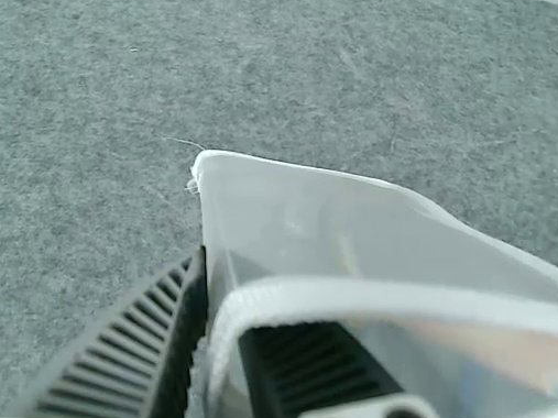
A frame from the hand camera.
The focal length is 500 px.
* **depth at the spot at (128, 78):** 29.9 centimeters
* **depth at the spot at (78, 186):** 26.6 centimeters
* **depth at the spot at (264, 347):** 10.2 centimeters
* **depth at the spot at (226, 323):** 10.6 centimeters
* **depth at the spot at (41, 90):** 28.8 centimeters
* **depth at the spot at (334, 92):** 31.3 centimeters
